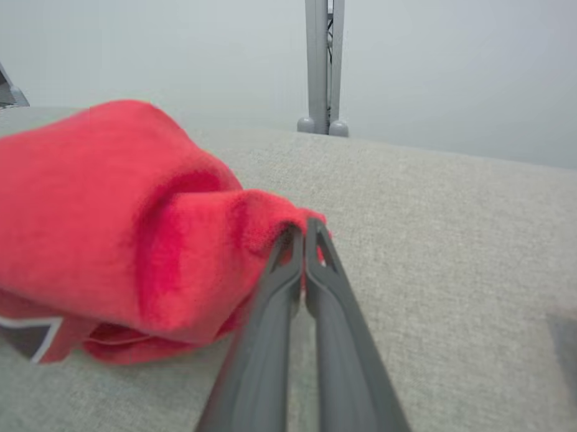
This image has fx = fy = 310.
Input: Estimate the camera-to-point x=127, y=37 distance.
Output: 26.6 in
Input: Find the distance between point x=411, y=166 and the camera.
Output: 10.6 in
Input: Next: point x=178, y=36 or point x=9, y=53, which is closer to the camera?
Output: Point x=178, y=36
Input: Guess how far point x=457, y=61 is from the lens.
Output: 17.9 in
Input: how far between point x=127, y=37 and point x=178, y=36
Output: 5.6 in
